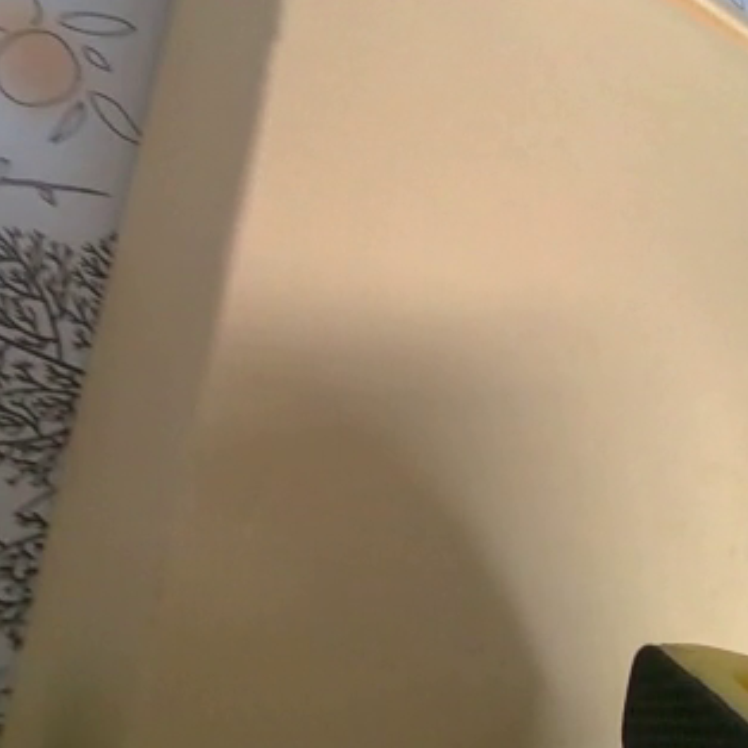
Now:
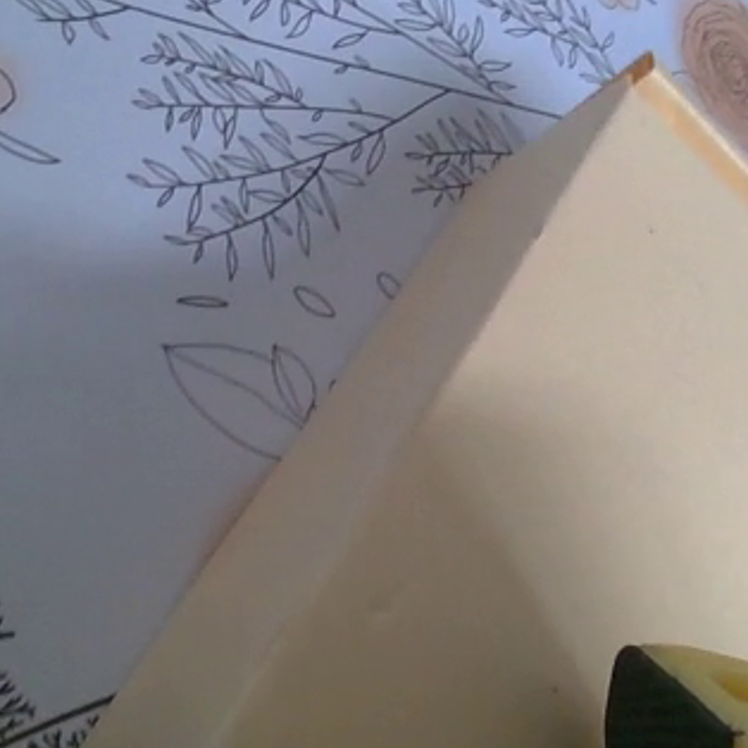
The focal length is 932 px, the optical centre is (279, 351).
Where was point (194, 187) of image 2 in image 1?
out of view
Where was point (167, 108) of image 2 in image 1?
out of view
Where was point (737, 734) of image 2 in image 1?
on the gripper
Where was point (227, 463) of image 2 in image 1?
hidden
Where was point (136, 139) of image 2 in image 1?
out of view
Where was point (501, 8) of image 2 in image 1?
out of view
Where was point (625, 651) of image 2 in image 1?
on the gripper
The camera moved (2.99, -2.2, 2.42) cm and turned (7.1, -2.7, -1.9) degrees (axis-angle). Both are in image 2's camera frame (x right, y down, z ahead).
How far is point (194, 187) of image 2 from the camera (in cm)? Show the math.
Match in image 1: out of view, so can't triangulate
Estimated depth ≈ 14.2 cm
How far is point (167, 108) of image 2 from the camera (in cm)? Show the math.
Match in image 1: out of view, so can't triangulate
Estimated depth ≈ 14.3 cm
